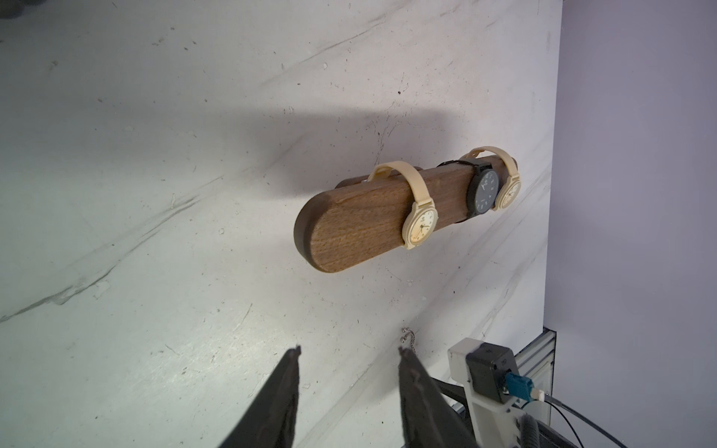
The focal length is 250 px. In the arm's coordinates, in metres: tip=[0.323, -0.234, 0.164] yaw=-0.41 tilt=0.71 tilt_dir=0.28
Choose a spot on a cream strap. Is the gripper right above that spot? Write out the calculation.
Cream strap: pixel (382, 171)
Where the gripper would land: (259, 277)
Offset right in the image ≈ 0.084 m
Offset up in the image ≈ 0.083 m
Image right, in the arm's axes = (cos(yaw), sin(yaw)) = (cos(-0.41), sin(-0.41)) = (0.917, -0.399)
Image up, in the arm's axes = (-sin(yaw), cos(yaw)) = (0.399, 0.917)
Move = offset right · image right + offset up · image up = 0.084 · (0.917, -0.399) + 0.083 · (0.399, 0.917) = (0.110, 0.043) m
Target = tip + move = (0.323, -0.234) + (0.110, 0.043) = (0.433, -0.191) m
Length of the move = √(0.110² + 0.043²) = 0.118 m
Lined up (within 0.02 m)? 0.118 ≥ 0.02, so no
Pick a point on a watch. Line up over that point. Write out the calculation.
Watch: pixel (419, 224)
Where the gripper would land: (259, 277)
Offset right in the image ≈ 0.095 m
Offset up in the image ≈ 0.043 m
Image right, in the arm's axes = (cos(yaw), sin(yaw)) = (cos(-0.41), sin(-0.41)) = (0.917, -0.399)
Image up, in the arm's axes = (-sin(yaw), cos(yaw)) = (0.399, 0.917)
Move = offset right · image right + offset up · image up = 0.095 · (0.917, -0.399) + 0.043 · (0.399, 0.917) = (0.104, 0.002) m
Target = tip + move = (0.323, -0.234) + (0.104, 0.002) = (0.427, -0.232) m
Length of the move = √(0.104² + 0.002²) = 0.104 m
Already lined up (within 0.02 m)? 0.104 ≥ 0.02, so no
